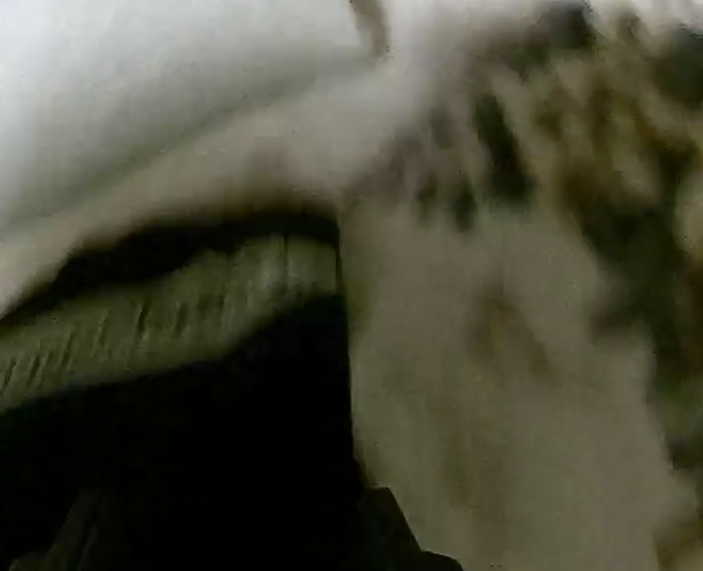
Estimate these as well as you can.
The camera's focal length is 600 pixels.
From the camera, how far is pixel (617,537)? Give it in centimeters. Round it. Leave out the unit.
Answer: 10
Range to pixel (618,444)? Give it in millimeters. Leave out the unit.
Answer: 106
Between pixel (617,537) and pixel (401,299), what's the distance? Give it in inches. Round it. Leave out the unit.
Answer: 3
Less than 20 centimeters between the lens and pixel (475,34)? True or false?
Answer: true
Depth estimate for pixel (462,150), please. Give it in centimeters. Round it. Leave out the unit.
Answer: 12
